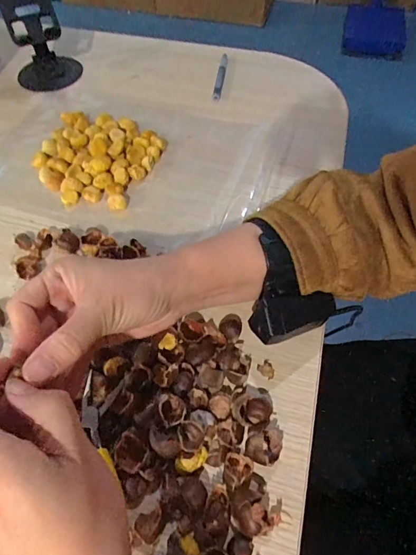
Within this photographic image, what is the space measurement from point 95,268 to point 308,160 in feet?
1.049

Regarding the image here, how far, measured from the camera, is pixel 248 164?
463 millimetres

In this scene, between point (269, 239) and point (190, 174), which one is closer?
point (269, 239)

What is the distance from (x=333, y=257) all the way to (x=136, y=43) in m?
0.563

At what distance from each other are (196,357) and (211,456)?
76 millimetres

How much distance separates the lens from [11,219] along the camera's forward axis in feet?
1.381

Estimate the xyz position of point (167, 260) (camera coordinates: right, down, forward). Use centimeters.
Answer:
(-3.0, -1.2, 27.8)

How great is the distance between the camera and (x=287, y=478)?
27.6cm

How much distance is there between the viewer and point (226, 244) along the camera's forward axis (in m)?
0.301

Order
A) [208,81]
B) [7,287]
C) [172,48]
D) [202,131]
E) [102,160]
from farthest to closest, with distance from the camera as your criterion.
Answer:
1. [172,48]
2. [208,81]
3. [202,131]
4. [102,160]
5. [7,287]

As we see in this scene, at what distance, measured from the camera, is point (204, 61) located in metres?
0.606

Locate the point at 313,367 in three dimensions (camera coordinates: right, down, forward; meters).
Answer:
(0.090, 0.076, 0.321)

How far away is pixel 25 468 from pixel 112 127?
1.402ft

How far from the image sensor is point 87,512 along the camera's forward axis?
0.181 meters

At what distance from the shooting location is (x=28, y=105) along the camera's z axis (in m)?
0.550

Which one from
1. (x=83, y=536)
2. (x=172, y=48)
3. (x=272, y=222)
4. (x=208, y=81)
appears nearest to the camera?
(x=83, y=536)

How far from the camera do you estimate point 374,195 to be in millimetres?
317

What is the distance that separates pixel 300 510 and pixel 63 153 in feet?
1.439

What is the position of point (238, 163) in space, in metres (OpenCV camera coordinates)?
(0.037, -0.140, 0.464)

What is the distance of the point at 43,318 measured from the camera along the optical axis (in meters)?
0.253

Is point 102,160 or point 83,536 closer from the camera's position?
point 83,536

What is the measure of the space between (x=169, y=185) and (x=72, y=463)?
328 mm

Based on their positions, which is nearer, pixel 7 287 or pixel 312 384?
pixel 312 384
